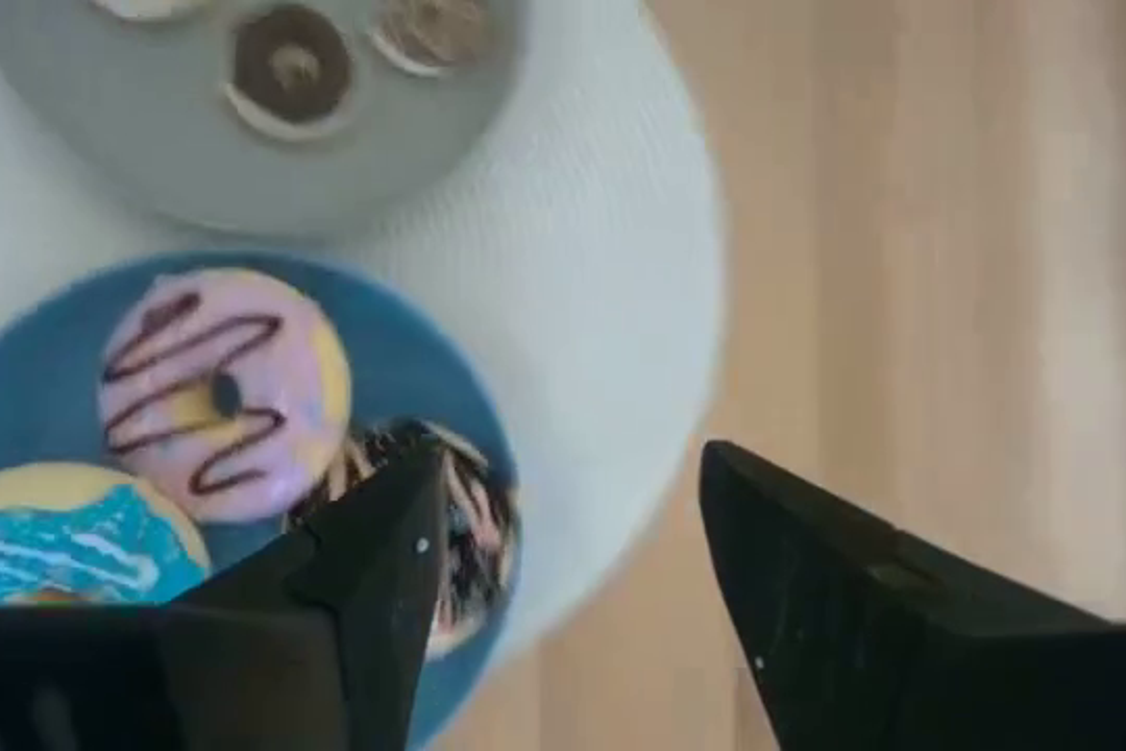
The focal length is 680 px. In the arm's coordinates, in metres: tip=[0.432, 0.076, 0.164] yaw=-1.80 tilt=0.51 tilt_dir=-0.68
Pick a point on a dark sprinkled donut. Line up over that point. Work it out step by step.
Dark sprinkled donut: at (480, 530)
Where the gripper would land: (426, 459)
Error right in the image ≈ 0.013 m
Error up in the image ≈ -0.023 m
Image right, in the arm's axes = (cos(yaw), sin(yaw)) = (cos(-1.80), sin(-1.80)) = (-0.227, -0.974)
Image up, in the arm's axes = (-sin(yaw), cos(yaw)) = (0.974, -0.227)
Move = error right · image right + error up · image up = 0.013 · (-0.227, -0.974) + (-0.023) · (0.974, -0.227) = (-0.025, -0.007) m
Target = tip + move = (0.432, 0.076) + (-0.025, -0.007) = (0.407, 0.069) m
Distance to move = √((-0.025)² + (-0.007)²) = 0.026 m
Lined up before moving (within 0.02 m)? 0.026 ≥ 0.02, so no
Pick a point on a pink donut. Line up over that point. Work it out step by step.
Pink donut: at (222, 409)
Where the gripper would land: (426, 459)
Error right in the image ≈ -0.071 m
Error up in the image ≈ 0.016 m
Image right, in the arm's axes = (cos(yaw), sin(yaw)) = (cos(-1.80), sin(-1.80)) = (-0.227, -0.974)
Image up, in the arm's axes = (-sin(yaw), cos(yaw)) = (0.974, -0.227)
Move = error right · image right + error up · image up = -0.071 · (-0.227, -0.974) + 0.016 · (0.974, -0.227) = (0.032, 0.066) m
Target = tip + move = (0.432, 0.076) + (0.032, 0.066) = (0.464, 0.142) m
Distance to move = √(0.032² + 0.066²) = 0.073 m
Lined up before moving (within 0.02 m)? 0.073 ≥ 0.02, so no
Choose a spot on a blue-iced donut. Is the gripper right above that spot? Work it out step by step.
Blue-iced donut: at (46, 547)
Where the gripper would land: (426, 459)
Error right in the image ≈ -0.111 m
Error up in the image ≈ -0.022 m
Image right, in the arm's axes = (cos(yaw), sin(yaw)) = (cos(-1.80), sin(-1.80)) = (-0.227, -0.974)
Image up, in the arm's axes = (-sin(yaw), cos(yaw)) = (0.974, -0.227)
Move = error right · image right + error up · image up = -0.111 · (-0.227, -0.974) + (-0.022) · (0.974, -0.227) = (0.004, 0.113) m
Target = tip + move = (0.432, 0.076) + (0.004, 0.113) = (0.436, 0.189) m
Distance to move = √(0.004² + 0.113²) = 0.113 m
Lined up (within 0.02 m)? 0.113 ≥ 0.02, so no
